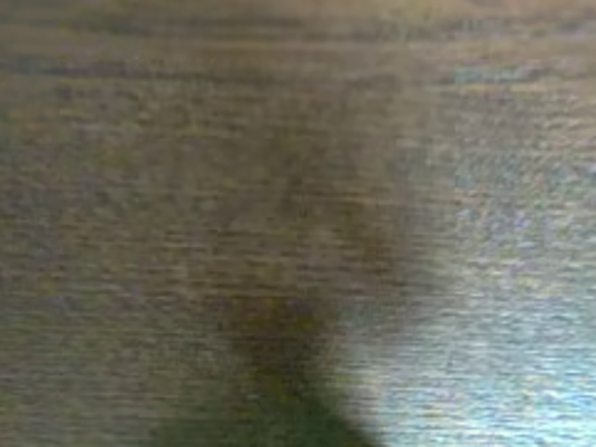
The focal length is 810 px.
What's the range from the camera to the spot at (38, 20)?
Approximately 0.115 m.
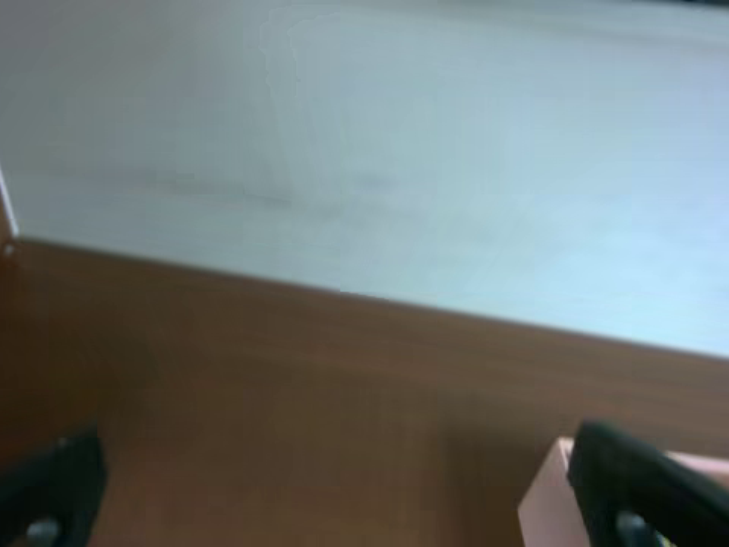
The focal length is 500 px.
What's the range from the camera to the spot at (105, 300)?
Approximately 0.617 m.
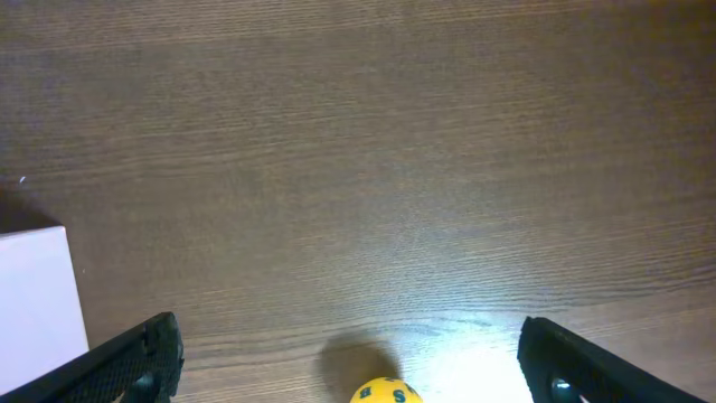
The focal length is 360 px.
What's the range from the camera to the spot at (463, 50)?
Approximately 0.317 m.
